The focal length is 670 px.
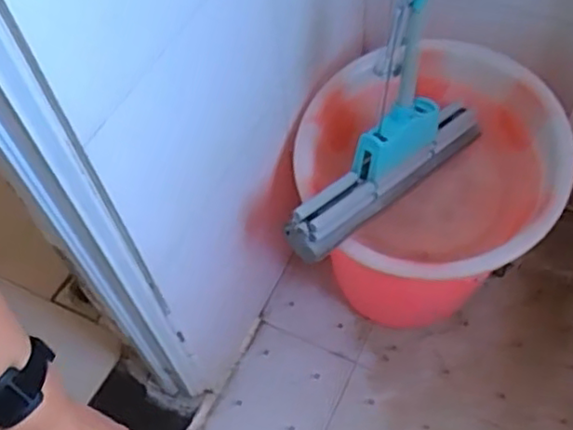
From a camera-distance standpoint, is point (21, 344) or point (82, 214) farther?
point (82, 214)

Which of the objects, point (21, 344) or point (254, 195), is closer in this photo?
point (21, 344)

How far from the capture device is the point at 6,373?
452 mm

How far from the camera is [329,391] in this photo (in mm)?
1136

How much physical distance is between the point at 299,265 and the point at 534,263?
432 millimetres

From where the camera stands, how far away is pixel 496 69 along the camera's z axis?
3.228 ft

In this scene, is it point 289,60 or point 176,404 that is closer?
point 289,60

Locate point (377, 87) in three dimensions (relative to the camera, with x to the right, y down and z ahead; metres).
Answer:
(0.135, -0.189, 0.983)

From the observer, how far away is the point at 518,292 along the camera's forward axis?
1219mm

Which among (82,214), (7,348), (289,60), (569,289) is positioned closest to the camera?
(7,348)

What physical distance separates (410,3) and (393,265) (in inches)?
12.97

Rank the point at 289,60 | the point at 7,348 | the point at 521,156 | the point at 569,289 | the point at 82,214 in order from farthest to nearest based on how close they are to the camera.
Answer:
1. the point at 569,289
2. the point at 521,156
3. the point at 289,60
4. the point at 82,214
5. the point at 7,348

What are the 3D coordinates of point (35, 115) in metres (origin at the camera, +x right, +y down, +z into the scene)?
(-0.196, -0.078, 0.529)

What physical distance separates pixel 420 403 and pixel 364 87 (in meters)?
0.530

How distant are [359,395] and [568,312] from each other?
1.333ft

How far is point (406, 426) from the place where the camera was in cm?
109.1

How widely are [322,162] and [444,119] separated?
20.0 centimetres

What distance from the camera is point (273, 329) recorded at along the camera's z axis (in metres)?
1.185

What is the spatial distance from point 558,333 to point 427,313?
24.3 centimetres

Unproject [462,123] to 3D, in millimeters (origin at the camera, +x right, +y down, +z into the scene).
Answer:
(274, -142, 1024)

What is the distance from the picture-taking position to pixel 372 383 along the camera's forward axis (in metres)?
1.134

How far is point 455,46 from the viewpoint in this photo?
1004 mm

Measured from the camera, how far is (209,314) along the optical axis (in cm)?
102.6
